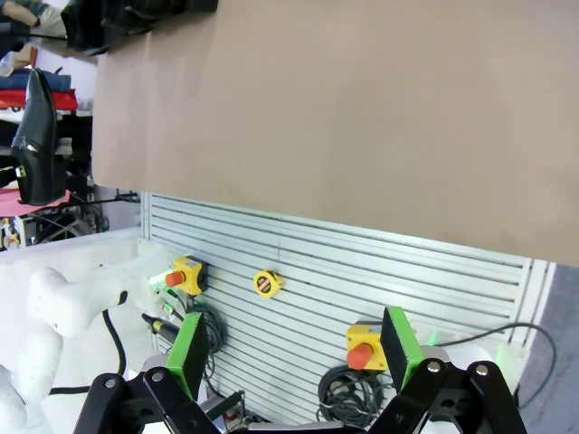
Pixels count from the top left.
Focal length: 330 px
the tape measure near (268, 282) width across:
59 mm
